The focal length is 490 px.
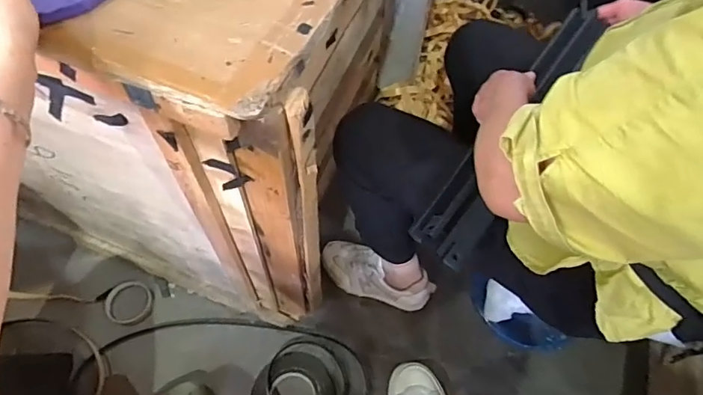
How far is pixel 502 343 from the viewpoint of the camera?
93.5 cm

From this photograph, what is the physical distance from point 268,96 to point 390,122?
30.2cm

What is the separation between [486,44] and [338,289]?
0.537m

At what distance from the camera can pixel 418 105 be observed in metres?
1.101

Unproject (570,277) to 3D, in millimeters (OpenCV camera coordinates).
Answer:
(236, 86, 526)

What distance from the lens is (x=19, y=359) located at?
71.2 cm

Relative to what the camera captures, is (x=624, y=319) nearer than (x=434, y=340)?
Yes

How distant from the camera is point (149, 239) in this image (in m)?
0.817

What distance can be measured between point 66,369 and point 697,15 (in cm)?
87.9

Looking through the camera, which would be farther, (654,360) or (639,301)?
(654,360)

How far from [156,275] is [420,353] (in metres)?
0.533

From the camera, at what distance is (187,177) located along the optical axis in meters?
0.509

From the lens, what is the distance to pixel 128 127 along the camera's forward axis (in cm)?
51.3

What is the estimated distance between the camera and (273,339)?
930mm

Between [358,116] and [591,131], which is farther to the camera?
[358,116]

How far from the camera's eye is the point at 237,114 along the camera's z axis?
378 mm

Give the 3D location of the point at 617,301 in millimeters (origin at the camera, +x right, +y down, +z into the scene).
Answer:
(273, 107, 502)

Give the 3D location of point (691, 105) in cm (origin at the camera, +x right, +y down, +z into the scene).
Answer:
(19.7, -5.3, 28.3)

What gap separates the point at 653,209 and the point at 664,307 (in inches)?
10.01

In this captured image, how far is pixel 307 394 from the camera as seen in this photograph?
2.828 ft

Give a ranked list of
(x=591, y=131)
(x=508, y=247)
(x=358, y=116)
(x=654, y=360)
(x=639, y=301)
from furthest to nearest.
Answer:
(x=654, y=360), (x=358, y=116), (x=508, y=247), (x=639, y=301), (x=591, y=131)

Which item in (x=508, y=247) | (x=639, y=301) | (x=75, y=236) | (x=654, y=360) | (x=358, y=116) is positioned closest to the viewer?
(x=639, y=301)

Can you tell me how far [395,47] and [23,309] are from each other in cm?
90.9
